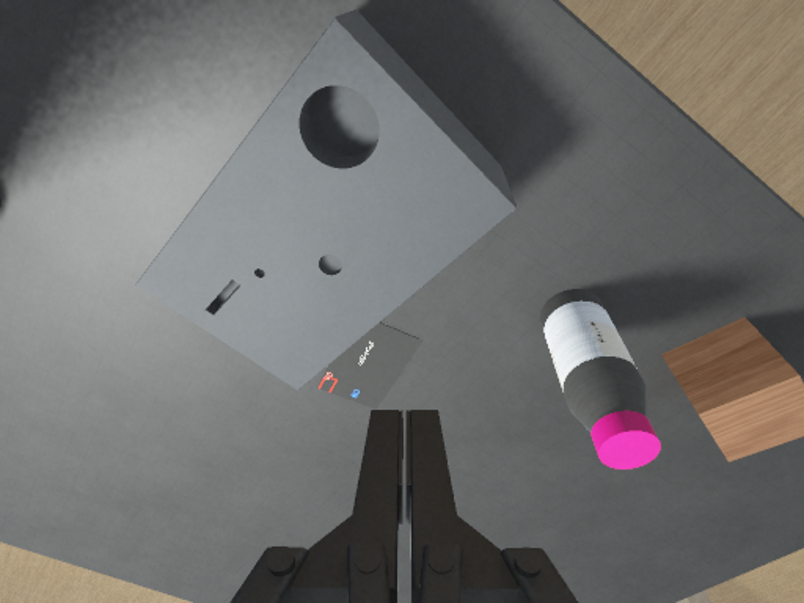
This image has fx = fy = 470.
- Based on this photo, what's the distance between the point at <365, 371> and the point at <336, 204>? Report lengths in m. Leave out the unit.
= 0.18
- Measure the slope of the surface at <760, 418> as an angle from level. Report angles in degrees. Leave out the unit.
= 0
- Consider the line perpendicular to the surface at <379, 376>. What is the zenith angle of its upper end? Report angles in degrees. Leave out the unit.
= 0
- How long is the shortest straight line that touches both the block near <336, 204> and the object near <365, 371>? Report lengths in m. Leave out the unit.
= 0.01
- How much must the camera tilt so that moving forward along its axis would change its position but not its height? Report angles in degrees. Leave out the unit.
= 56
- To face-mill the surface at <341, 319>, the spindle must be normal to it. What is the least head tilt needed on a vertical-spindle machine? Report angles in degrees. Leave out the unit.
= 0
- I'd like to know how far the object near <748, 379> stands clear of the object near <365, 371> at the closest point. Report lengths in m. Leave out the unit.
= 0.18
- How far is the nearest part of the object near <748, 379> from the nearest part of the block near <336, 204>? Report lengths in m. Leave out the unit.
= 0.20
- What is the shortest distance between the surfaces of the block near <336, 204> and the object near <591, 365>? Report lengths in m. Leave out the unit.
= 0.10
